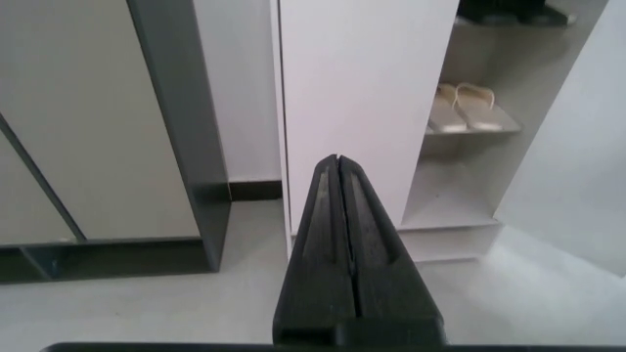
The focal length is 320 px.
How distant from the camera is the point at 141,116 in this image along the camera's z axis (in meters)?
0.447

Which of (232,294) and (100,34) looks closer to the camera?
(100,34)

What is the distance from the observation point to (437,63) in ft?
1.400

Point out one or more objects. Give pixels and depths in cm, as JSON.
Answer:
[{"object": "floor", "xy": [146, 303], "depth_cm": 63.7}]

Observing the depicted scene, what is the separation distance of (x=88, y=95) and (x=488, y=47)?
0.719 meters

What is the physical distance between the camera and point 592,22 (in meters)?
0.429

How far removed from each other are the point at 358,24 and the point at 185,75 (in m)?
0.298

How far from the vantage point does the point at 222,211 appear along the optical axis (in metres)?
0.751

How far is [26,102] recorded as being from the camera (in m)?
0.422

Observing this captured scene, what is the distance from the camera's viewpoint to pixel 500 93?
626 mm

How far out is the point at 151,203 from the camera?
1.798 feet

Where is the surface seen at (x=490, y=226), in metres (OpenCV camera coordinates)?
(0.366, 0.094, 0.653)

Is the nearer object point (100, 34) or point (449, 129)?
point (100, 34)

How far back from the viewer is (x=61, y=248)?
661 mm

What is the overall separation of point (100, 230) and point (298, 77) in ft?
1.505

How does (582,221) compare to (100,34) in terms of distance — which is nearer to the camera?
(100,34)

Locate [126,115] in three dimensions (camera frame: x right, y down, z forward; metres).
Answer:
(-0.259, -0.090, 0.445)

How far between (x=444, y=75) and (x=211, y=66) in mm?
494
